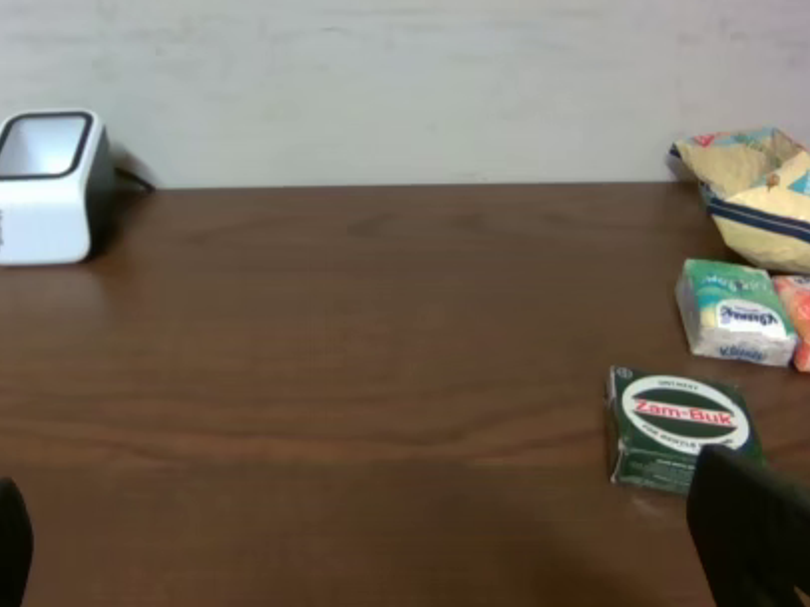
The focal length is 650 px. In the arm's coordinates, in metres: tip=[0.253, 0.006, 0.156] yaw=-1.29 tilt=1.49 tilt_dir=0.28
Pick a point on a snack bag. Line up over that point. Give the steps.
Snack bag: at (797, 224)
Spot straight below the gripper: below the picture
Gap right in the picture ≈ 0.284 m
Gap up in the picture ≈ 0.306 m
Picture right, in the arm's axes = (cos(yaw), sin(yaw)) = (cos(-1.29), sin(-1.29)) = (0.277, -0.961)
Picture up, in the arm's axes = (-sin(yaw), cos(yaw)) = (0.961, 0.277)
Move = gap right × picture right + gap up × picture up = 0.284 × (0.277, -0.961) + 0.306 × (0.961, 0.277) = (0.373, -0.188) m
Goal = tip + move = (0.253, 0.006) + (0.373, -0.188) = (0.626, -0.182) m
Length of the move = √(0.373² + (-0.188)²) = 0.418 m
Lined up to begin with (within 0.02 m)? 0.418 ≥ 0.02, so no
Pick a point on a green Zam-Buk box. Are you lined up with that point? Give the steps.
Green Zam-Buk box: at (677, 416)
Spot straight below the gripper: below the picture
Gap right in the picture ≈ 0.158 m
Gap up in the picture ≈ 0.173 m
Picture right, in the arm's axes = (cos(yaw), sin(yaw)) = (cos(-1.29), sin(-1.29)) = (0.277, -0.961)
Picture up, in the arm's axes = (-sin(yaw), cos(yaw)) = (0.961, 0.277)
Move = gap right × picture right + gap up × picture up = 0.158 × (0.277, -0.961) + 0.173 × (0.961, 0.277) = (0.210, -0.104) m
Goal = tip + move = (0.253, 0.006) + (0.210, -0.104) = (0.463, -0.098) m
Length of the move = √(0.210² + (-0.104)²) = 0.234 m
Lined up (within 0.02 m)? 0.234 ≥ 0.02, so no
